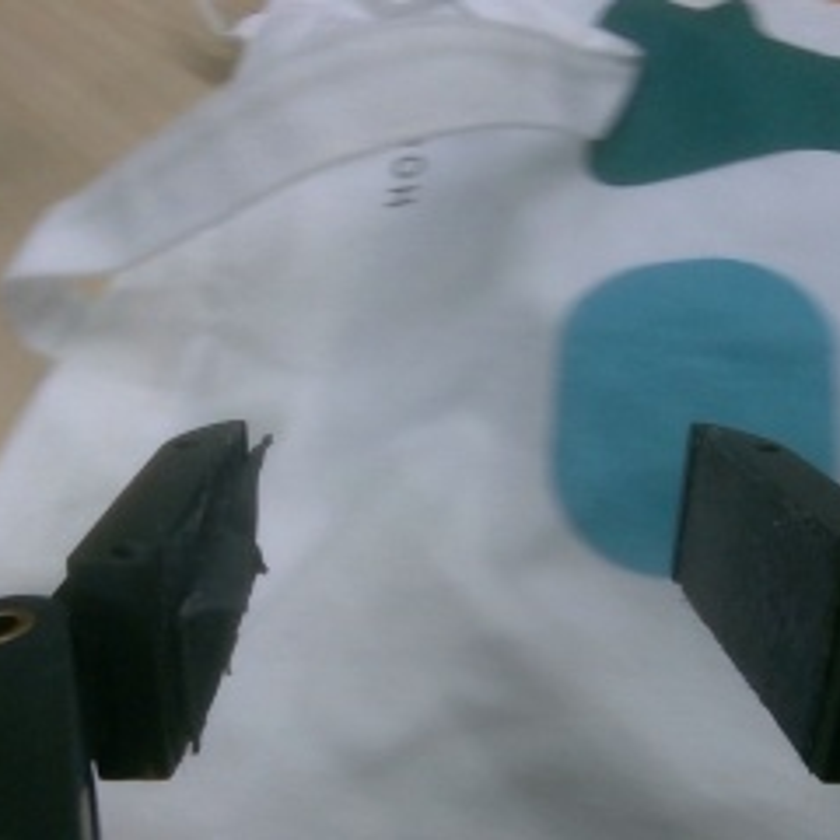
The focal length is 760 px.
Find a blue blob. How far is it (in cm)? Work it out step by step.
Location: (694, 404)
Edge pixels: (554, 416), (834, 416)
Span in the image = 834 − 554 = 280 px
Actual span ≈ 6.1 cm
Depth = focal length × actual span ÷ span in the image = 760 × 6.1 ÷ 280 = 16.6 cm
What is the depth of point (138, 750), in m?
0.07
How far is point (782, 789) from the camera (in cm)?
12.1
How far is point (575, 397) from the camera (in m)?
0.18
